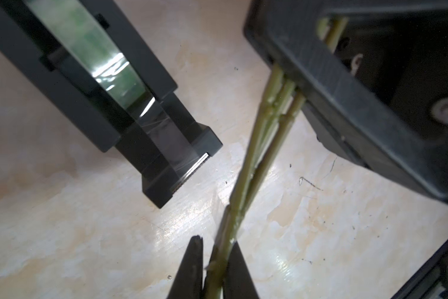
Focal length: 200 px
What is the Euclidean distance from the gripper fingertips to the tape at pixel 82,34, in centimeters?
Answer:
9.7 cm away.
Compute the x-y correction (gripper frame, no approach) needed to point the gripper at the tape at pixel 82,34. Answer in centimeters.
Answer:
The gripper should go 4.3 cm to the left and 8.6 cm up.
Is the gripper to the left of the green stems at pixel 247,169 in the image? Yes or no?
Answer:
Yes
